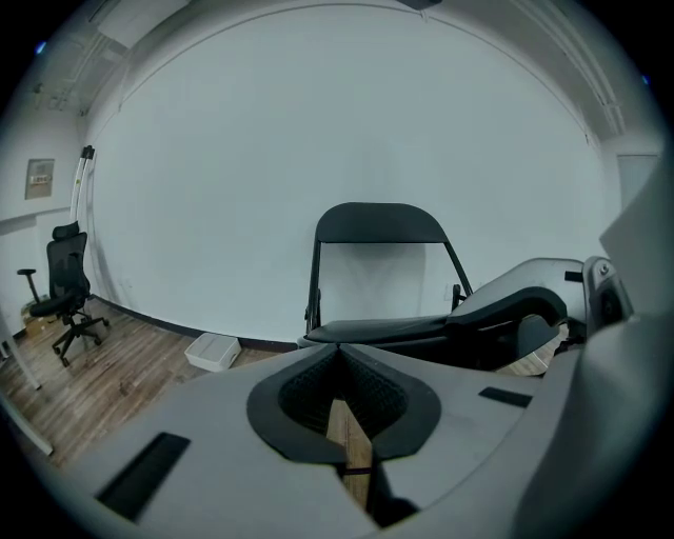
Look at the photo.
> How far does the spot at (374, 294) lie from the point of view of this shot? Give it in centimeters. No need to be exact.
Approx. 65 cm
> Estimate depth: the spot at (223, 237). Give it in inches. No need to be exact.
Approx. 24 in
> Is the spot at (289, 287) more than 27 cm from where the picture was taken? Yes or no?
Yes
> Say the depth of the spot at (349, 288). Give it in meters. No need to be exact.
Approx. 0.65 m
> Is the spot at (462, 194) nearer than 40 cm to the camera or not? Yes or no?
No
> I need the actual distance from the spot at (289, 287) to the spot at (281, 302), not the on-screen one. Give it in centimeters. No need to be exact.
Approx. 8 cm
